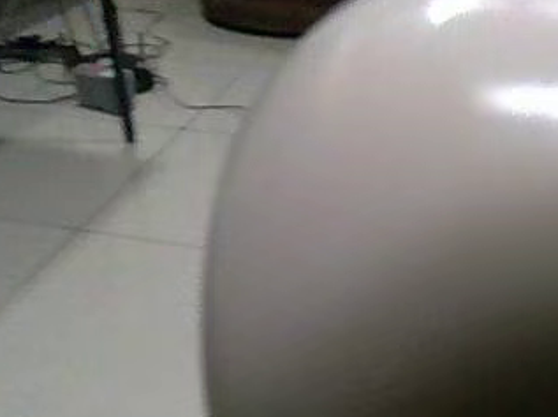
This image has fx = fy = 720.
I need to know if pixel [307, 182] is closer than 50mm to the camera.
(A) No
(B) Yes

A

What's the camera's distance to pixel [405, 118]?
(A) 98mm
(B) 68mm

B

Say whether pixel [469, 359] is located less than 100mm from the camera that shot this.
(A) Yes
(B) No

A

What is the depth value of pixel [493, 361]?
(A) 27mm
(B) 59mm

B

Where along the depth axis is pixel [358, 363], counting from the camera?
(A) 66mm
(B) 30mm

A

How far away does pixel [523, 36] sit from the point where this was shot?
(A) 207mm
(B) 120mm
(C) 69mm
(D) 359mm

C

